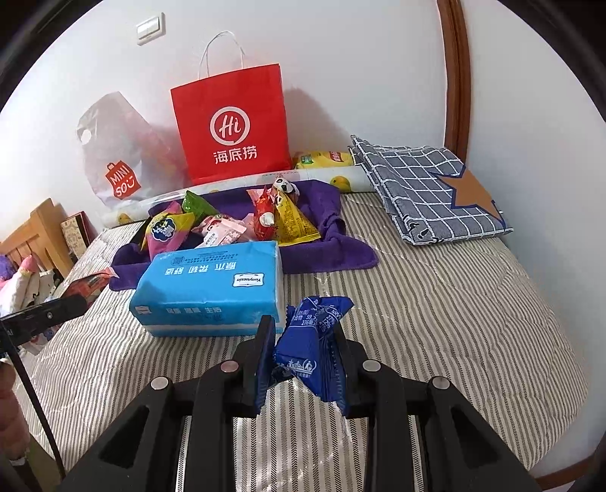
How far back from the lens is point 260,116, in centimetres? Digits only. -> 38
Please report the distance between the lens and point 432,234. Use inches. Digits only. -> 11
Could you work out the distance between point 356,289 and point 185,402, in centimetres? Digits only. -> 22
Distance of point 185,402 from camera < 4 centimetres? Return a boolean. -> false
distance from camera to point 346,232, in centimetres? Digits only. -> 35
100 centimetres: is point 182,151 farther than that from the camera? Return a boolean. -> false
